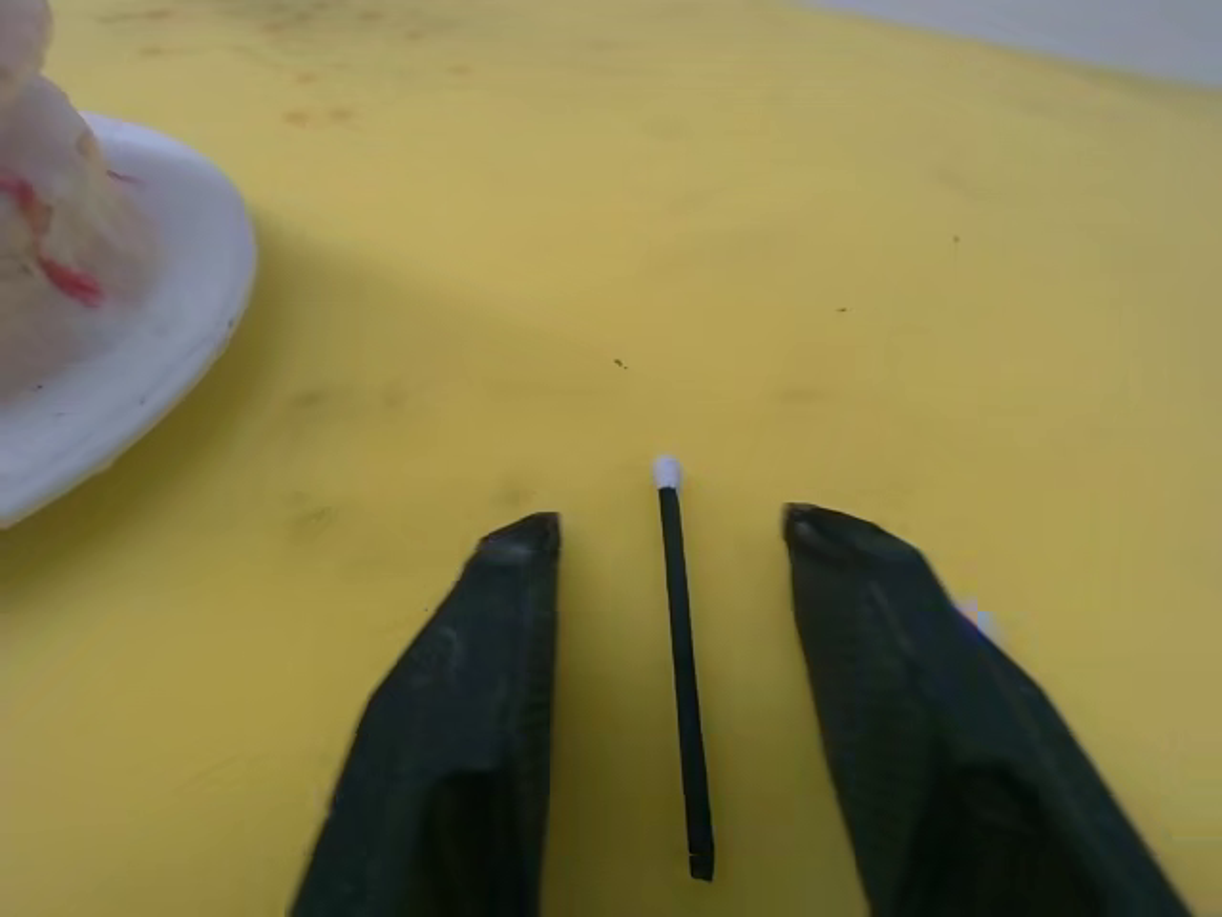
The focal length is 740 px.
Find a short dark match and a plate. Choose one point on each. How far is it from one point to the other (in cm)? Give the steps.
Short dark match: at (682, 707), depth ~ 9.0 cm
Plate: at (115, 365), depth ~ 10.2 cm
Offset across the image ~ 9.0 cm
Depth offset = 10.2 - 9.0 = 1.2 cm
Total distance = sqrt(offset across the image**2 + depth offset**2) = sqrt(9.0**2 + 1.2**2) = 9.1 cm
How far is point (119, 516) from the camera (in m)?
0.10
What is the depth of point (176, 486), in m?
0.11
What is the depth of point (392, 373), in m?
0.13
